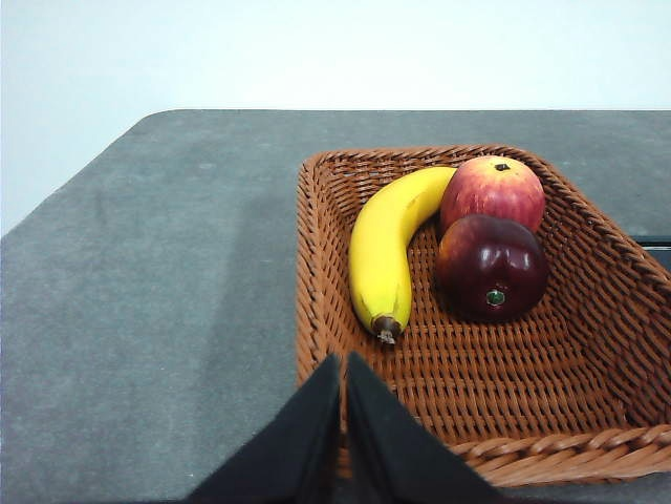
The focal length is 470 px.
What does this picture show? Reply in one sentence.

A brown woven basket holding a banana and two round fruits, one red and one dark purple, sits on a grey surface, with dark gripper fingers at the bottom edge.

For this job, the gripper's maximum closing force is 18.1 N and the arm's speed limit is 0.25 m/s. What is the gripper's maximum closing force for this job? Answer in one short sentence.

The gripper's maximum closing force is 18.1 N.

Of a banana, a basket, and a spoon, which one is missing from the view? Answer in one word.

Spoon

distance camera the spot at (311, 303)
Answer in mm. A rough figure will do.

226 mm

